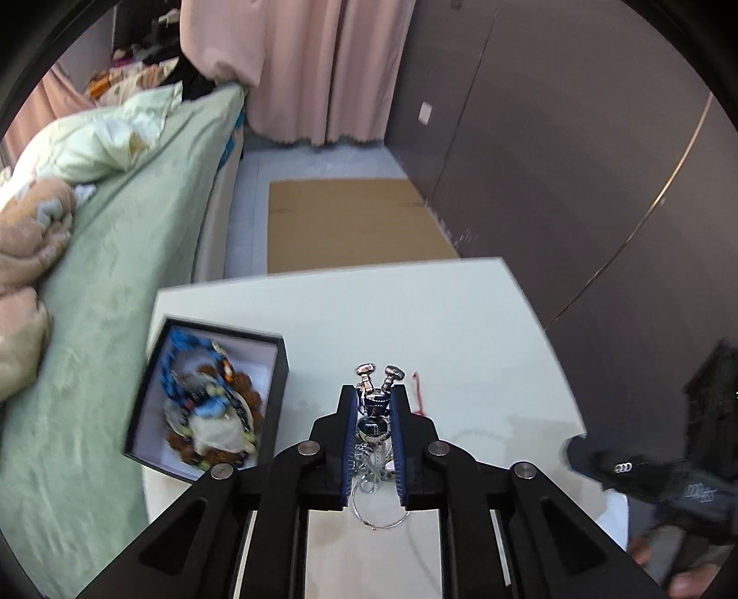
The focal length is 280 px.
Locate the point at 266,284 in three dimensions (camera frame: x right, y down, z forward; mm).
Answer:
(-110, -38, 282)

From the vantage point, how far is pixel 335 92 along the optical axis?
106.1cm

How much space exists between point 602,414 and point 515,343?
471 mm

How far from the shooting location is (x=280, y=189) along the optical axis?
3.617 feet

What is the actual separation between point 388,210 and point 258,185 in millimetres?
595

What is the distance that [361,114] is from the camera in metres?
1.214

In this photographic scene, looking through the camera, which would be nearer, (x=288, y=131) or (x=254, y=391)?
(x=254, y=391)

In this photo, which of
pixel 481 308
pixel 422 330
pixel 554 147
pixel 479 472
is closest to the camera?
pixel 479 472

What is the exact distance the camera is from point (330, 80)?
3.291 feet

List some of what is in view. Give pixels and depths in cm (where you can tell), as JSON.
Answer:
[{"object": "dark wall", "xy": [577, 161], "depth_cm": 45.0}, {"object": "green sheet", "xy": [116, 277]}, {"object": "thin silver hoop", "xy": [381, 514]}, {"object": "silver figurine charm", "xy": [375, 417], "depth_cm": 13.1}, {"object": "black box", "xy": [277, 369], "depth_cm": 18.7}, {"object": "white table", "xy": [415, 314], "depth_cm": 29.1}]

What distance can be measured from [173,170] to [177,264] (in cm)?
24.4

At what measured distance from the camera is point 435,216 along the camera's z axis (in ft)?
3.689

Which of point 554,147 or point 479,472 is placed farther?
point 554,147

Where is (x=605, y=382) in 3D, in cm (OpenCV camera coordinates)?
(53.7, 14.3, 47.5)

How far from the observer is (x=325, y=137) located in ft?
4.291

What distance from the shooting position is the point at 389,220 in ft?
3.506

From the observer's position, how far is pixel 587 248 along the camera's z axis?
0.492m

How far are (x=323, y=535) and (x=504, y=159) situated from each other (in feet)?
3.041
